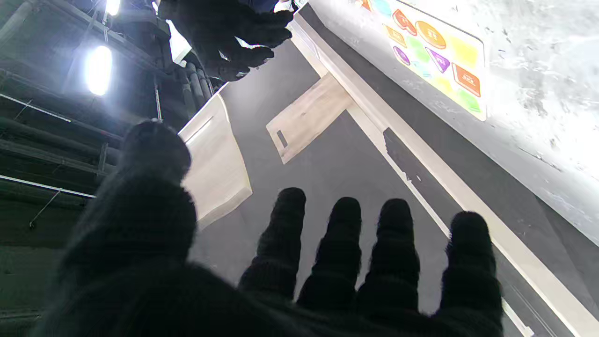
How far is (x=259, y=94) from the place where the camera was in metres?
1.058

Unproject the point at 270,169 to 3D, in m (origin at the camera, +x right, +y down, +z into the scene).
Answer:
(-0.109, 0.014, 0.888)

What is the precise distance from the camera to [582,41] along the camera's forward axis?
169 millimetres

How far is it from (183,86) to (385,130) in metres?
2.902

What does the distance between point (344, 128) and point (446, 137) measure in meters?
0.275

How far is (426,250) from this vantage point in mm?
534

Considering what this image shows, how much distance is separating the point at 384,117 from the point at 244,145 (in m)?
0.556

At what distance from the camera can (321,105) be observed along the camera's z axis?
0.839 m

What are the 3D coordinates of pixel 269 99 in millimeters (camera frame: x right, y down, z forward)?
(-127, -257, 1007)

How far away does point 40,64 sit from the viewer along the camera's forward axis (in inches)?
105.60

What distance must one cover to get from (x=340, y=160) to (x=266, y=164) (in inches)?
11.63

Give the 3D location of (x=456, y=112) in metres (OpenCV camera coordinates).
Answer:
(0.262, -0.089, 0.432)

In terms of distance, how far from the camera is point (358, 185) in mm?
677

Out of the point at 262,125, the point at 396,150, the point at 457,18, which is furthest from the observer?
the point at 262,125

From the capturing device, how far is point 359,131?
0.725 meters

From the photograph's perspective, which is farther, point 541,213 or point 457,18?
point 541,213

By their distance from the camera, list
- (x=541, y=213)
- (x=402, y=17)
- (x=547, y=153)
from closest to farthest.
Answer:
(x=547, y=153) < (x=402, y=17) < (x=541, y=213)

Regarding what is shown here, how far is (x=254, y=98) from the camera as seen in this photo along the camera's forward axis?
1.071 meters

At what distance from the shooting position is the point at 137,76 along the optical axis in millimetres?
3115

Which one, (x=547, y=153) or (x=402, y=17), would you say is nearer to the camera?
(x=547, y=153)

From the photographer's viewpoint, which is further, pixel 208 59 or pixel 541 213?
pixel 541 213

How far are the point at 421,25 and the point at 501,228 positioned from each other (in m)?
0.392

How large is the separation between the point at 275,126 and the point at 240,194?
0.926 ft
